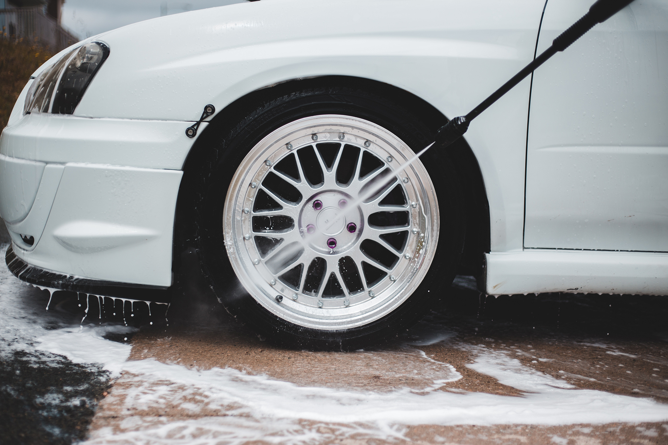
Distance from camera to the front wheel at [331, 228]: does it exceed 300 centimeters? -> no
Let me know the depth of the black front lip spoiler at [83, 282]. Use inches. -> 53.2
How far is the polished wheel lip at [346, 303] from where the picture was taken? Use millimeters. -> 1406
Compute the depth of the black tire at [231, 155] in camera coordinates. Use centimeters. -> 133.4
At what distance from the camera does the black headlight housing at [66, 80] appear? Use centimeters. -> 136.0
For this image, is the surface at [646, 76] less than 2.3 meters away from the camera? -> yes
